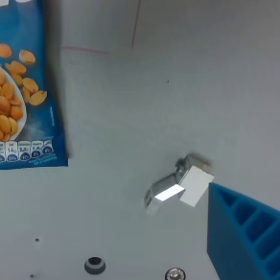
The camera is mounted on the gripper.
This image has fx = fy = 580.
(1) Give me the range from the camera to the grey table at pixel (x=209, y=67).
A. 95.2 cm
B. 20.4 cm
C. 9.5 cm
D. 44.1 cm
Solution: D
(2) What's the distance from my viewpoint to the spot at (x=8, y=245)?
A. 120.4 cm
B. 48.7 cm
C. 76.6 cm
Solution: B
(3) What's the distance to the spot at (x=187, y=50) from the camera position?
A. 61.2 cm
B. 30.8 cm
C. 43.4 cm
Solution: C
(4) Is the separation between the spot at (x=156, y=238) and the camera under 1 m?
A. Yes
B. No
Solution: A
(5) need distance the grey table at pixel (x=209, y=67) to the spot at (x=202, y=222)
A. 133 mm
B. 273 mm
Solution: A
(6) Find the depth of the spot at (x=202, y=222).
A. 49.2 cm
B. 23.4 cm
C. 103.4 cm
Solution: A
